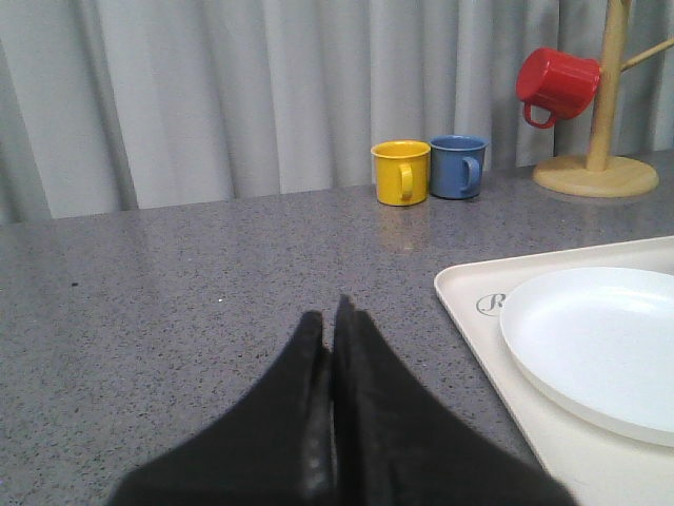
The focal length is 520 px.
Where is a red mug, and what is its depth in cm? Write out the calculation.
Location: (557, 85)
Edges: (516, 80), (592, 100)
Span in the image = √((592 − 516)² + (100 − 80)²) = 79 px
Physical span ≈ 9.6 cm
Distance from the camera = focal length × physical span ÷ span in the image = 520 × 9.6 ÷ 79 = 63.2 cm
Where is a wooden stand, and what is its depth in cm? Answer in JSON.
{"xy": [602, 105], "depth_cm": 65.9}
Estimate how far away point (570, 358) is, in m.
0.368
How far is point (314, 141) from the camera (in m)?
0.730
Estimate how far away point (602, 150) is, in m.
0.682
